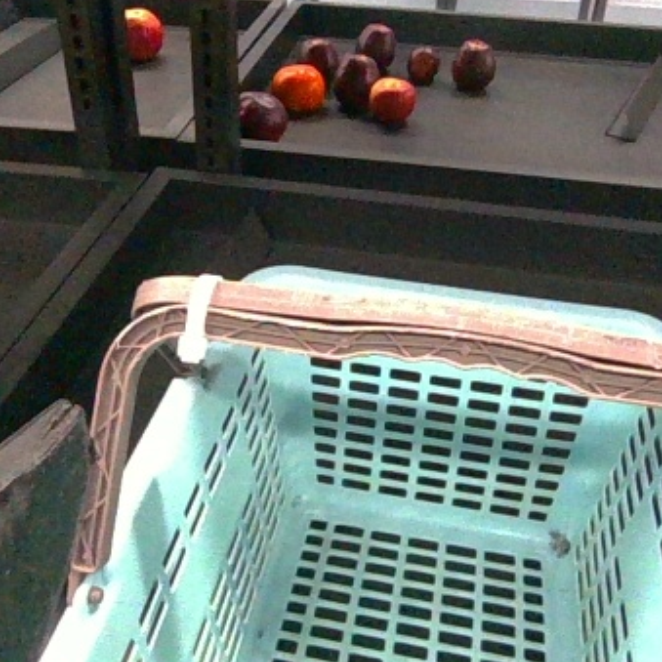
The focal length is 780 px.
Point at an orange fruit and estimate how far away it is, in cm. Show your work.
Pixel: (297, 84)
Endpoints: (270, 89), (325, 89)
Size in pixels = 325 − 270 = 55 px
Real size ≈ 8.8 cm
Distance from the camera = focal length × real size ÷ size in pixels = 780 × 8.8 ÷ 55 = 124.8 cm
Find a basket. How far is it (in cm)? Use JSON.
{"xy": [362, 536], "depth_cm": 57.1}
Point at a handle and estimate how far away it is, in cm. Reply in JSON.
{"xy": [350, 325], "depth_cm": 30.7}
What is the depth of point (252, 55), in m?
1.327
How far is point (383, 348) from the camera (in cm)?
30.6
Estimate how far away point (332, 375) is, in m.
0.531
